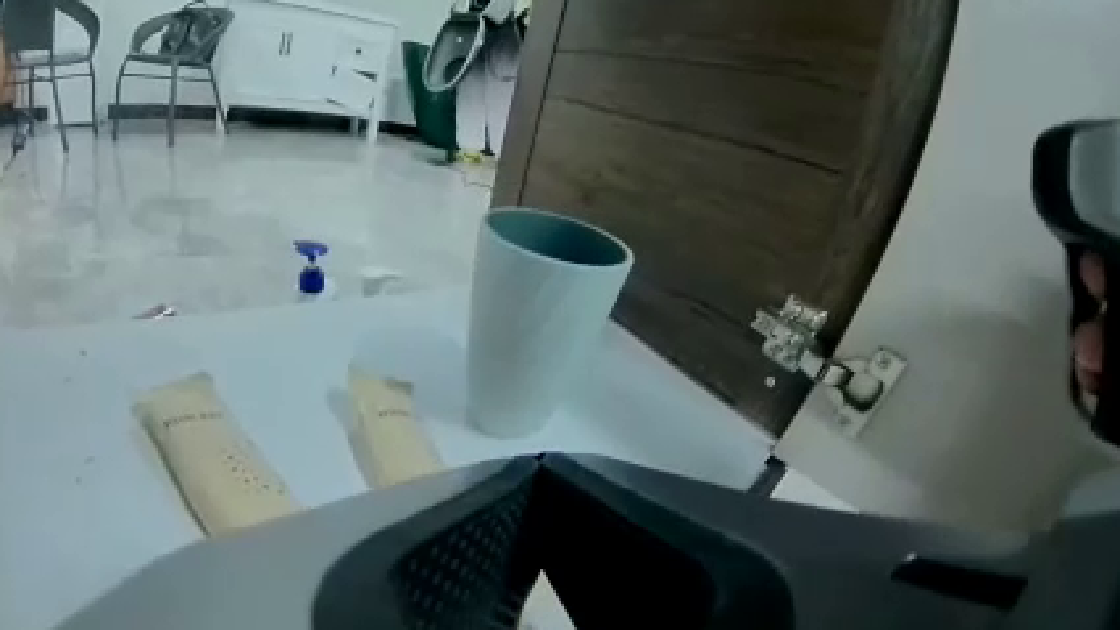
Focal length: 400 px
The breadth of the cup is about 6.6 cm.
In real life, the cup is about 13.5 cm long.
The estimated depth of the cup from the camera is 18.2 cm.
